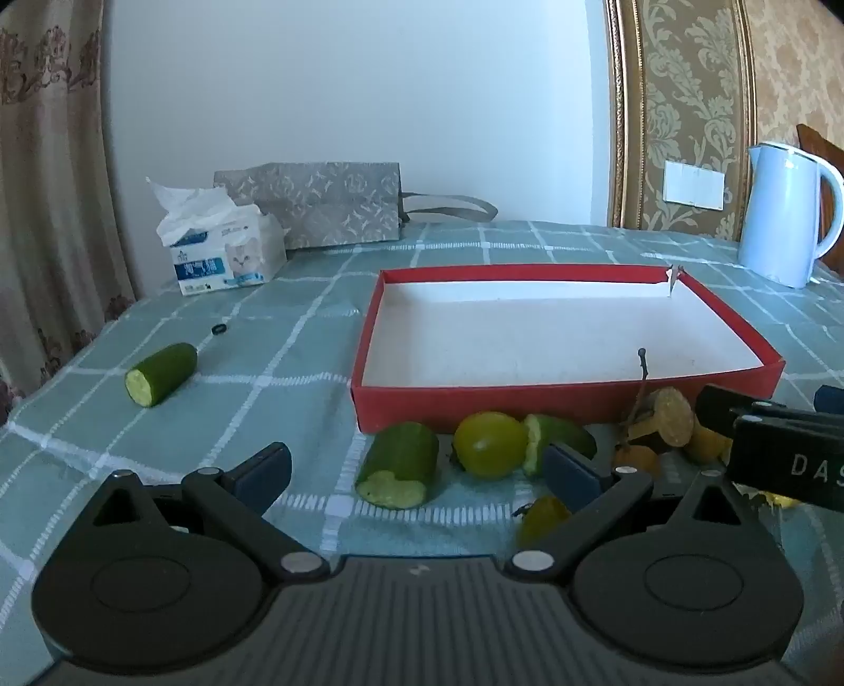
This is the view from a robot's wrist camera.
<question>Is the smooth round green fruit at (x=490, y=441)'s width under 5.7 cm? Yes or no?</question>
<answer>Yes.</answer>
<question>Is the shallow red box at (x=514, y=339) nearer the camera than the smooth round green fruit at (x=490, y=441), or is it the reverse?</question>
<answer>The smooth round green fruit, by the look of it.</answer>
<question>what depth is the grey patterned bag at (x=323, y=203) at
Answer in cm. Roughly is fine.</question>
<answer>Around 53 cm.</answer>
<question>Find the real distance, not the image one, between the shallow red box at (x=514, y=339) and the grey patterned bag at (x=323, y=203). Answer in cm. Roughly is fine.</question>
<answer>Around 37 cm, point to point.</answer>
